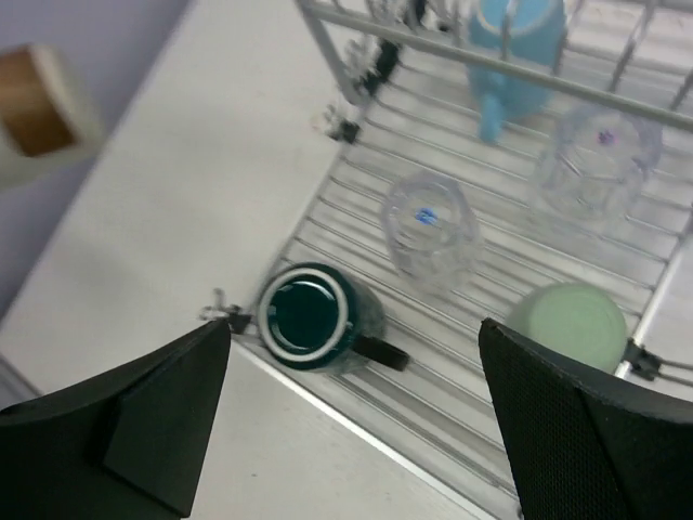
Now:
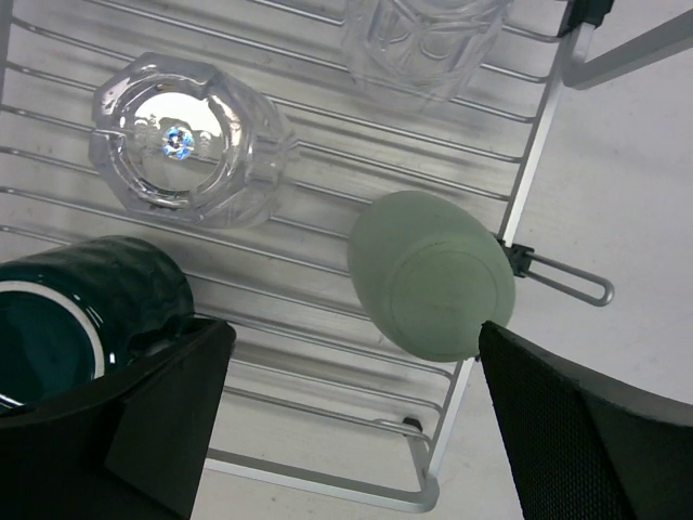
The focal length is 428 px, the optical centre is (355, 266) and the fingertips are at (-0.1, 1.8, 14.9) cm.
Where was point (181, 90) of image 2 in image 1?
[435, 191]
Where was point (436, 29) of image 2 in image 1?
[592, 179]
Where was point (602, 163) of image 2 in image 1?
out of view
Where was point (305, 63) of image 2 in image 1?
[501, 201]
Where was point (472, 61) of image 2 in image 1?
[617, 207]
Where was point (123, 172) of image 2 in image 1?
[393, 225]
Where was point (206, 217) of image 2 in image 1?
[424, 261]
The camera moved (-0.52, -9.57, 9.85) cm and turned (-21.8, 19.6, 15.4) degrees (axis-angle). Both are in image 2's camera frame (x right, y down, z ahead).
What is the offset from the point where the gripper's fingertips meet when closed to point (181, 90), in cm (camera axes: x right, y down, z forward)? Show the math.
Same point in image 1: (435, 191)
Lens distortion: small
Without the rotation = (435, 191) rotated by (21.8, -19.6, -15.4) degrees = (236, 0)
Disparity in y = 0 - 90 = -90 px
Pixels from centre = 0 - 266 = -266 px
Depth = (focal length * move down - pixels from centre * move ahead) / disparity = (428 * (-9.57) - (-266) * 9.85) / (-90) = (-4095.96 - (-2620.1)) / (-90) = -1475.86 / (-90) = 16.4 cm
Right of the camera = (x - centre x) * depth / focal length = (181 - 355) * 16.4 / 428 = -6.7 cm
Down from the camera = (y - centre y) * depth / focal length = (90 - 266) * 16.4 / 428 = -6.7 cm
Offset = (right, down, depth) - fingertips = (-6.7, -6.7, 16.4) - (-0.1, 1.8, 14.9) = (-6.6, -8.5, 1.5) cm
Between the fingers? no
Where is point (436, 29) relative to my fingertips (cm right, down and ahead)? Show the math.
Same point in image 1: (592, 179)
Lens distortion: small
Without the rotation = (592, 179) rotated by (21.8, -19.6, -15.4) degrees = (396, -40)
Disparity in y = -40 - 29 = -69 px
Pixels from centre = -40 - 266 = -306 px
Depth = (focal length * move down - pixels from centre * move ahead) / disparity = (428 * (-9.57) - (-306) * 9.85) / (-69) = (-4095.96 - (-3014.1)) / (-69) = -1081.86 / (-69) = 15.7 cm
Right of the camera ~ 3.1 cm
Down from the camera ~ -8.8 cm
Offset = (right, down, depth) - fingertips = (3.1, -8.8, 15.7) - (-0.1, 1.8, 14.9) = (3.2, -10.6, 0.8) cm
Between the fingers? no
